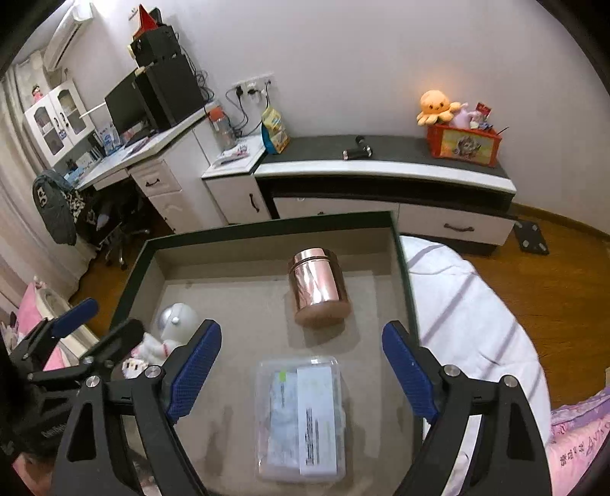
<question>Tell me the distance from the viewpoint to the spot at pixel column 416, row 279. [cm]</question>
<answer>About 20.4cm</answer>
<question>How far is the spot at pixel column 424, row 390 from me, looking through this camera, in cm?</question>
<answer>About 6.5cm</answer>
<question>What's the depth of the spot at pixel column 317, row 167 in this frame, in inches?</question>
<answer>About 36.1in</answer>
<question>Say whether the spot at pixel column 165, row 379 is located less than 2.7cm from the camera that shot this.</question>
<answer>Nope</answer>
